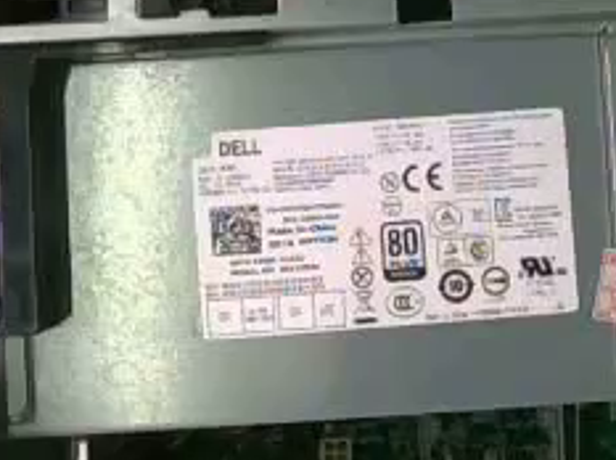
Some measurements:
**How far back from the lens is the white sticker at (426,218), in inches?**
I'd say 8.5 in.

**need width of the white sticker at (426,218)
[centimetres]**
Close to 4.2 cm.

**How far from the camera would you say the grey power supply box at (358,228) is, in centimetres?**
Roughly 21.5 cm from the viewpoint.

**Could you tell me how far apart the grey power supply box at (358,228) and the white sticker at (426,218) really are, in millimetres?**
Roughly 14 mm in a straight line.

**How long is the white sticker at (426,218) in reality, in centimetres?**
I'd say 7.7 cm.

